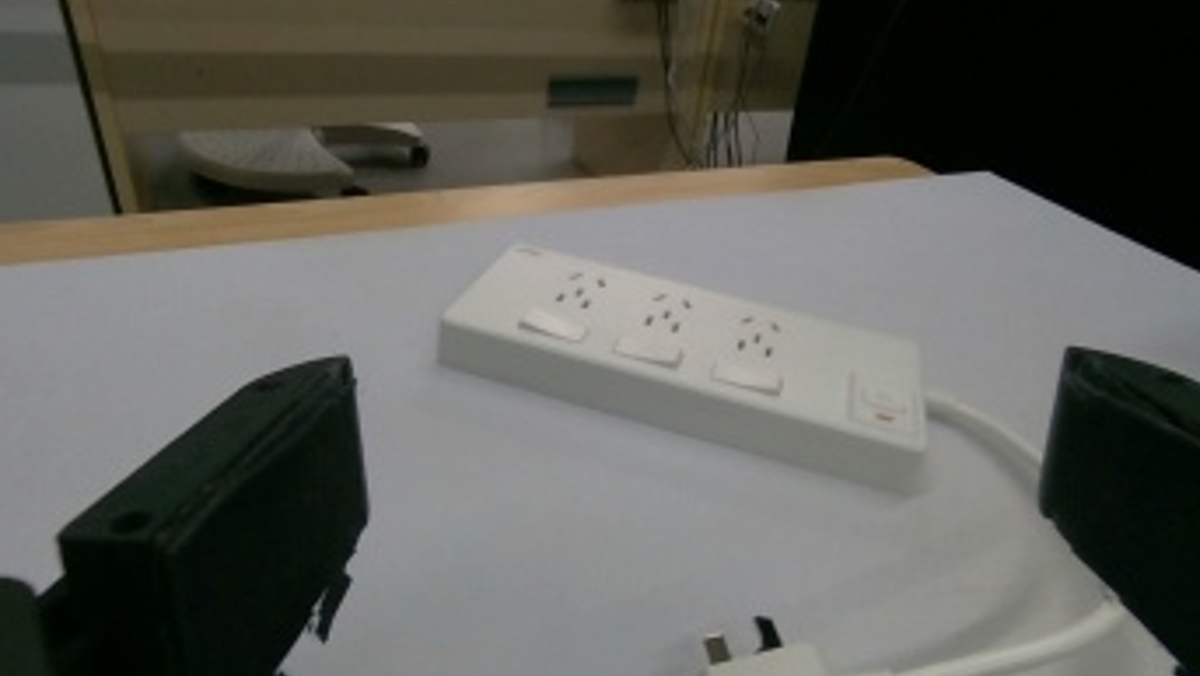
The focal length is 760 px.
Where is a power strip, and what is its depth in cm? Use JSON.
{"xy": [739, 373], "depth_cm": 32.8}
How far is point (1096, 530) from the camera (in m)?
0.085
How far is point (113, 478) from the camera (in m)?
0.268
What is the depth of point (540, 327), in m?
0.335
